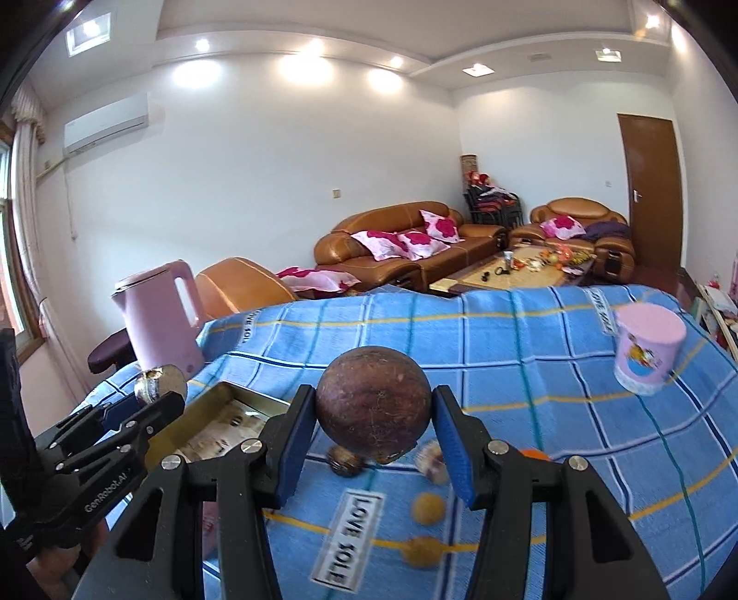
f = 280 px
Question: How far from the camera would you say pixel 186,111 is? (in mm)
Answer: Around 1514 millimetres.

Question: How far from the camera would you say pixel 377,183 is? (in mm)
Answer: Around 2945 millimetres.

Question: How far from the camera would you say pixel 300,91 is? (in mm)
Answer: Around 2096 millimetres.

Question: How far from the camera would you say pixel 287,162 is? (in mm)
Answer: Around 2247 millimetres.

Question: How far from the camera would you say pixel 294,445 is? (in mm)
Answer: Around 77 millimetres.

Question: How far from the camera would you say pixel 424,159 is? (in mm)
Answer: Around 3320 millimetres.

